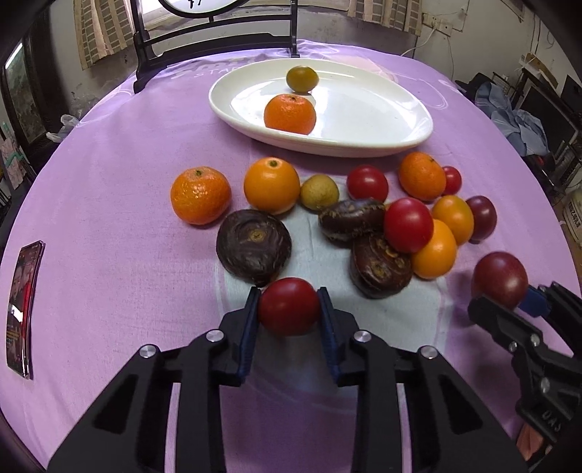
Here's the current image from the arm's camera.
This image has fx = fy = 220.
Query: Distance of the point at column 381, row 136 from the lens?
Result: roughly 201 millimetres
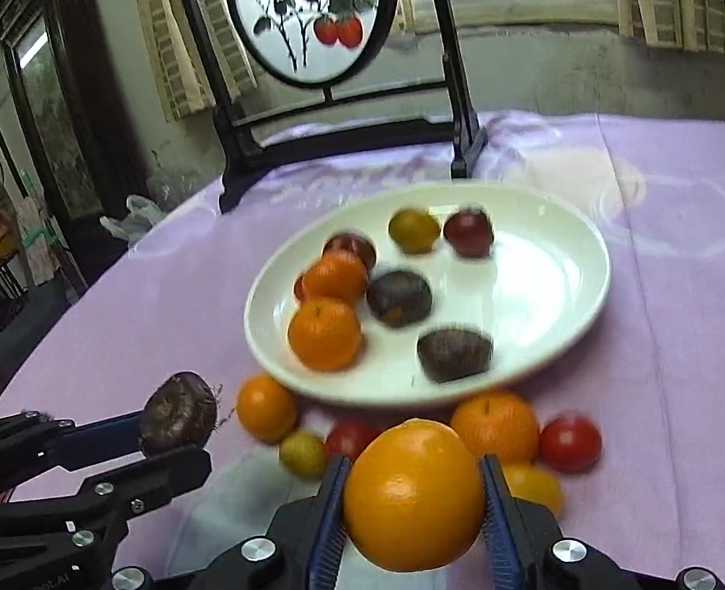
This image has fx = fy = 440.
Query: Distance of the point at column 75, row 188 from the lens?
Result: roughly 1523 millimetres
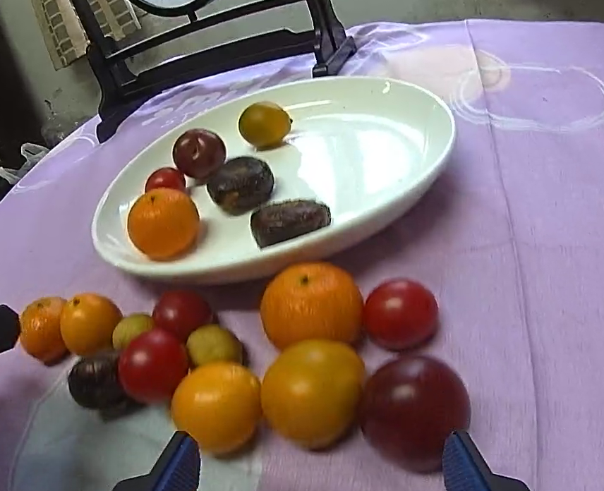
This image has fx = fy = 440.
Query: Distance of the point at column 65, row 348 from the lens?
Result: roughly 237 millimetres
